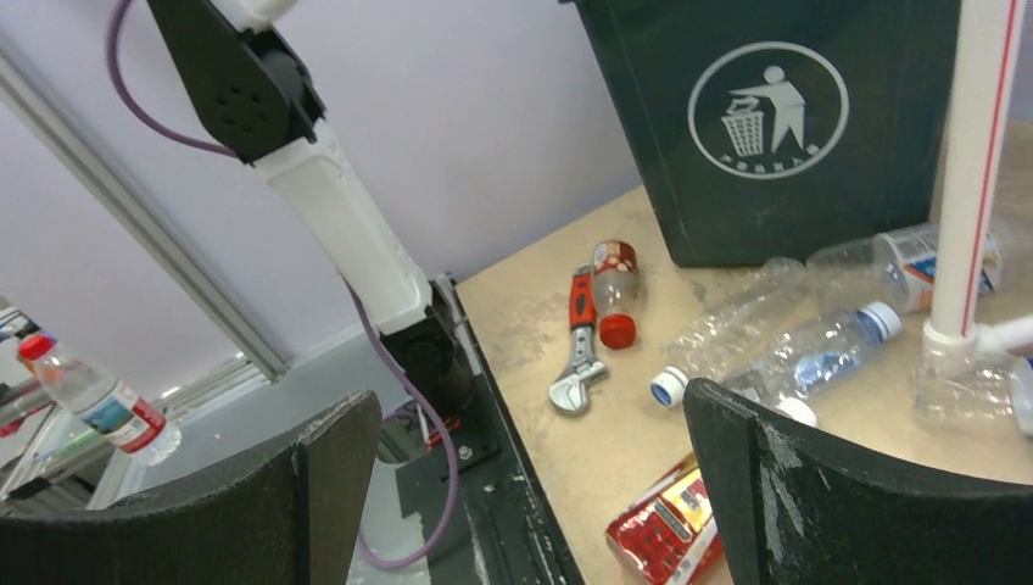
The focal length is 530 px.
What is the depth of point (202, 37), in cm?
35.0
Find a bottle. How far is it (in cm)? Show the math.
Location: (614, 258)
Edges: (592, 294), (637, 294)
Size in the image = 637 − 592 = 45 px
Real size ≈ 5.4 cm
Depth = focal length × real size ÷ size in the image = 530 × 5.4 ÷ 45 = 63.6 cm
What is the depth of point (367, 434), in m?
0.133
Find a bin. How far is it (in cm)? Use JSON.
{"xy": [780, 96], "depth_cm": 46.8}
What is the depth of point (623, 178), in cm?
88.9
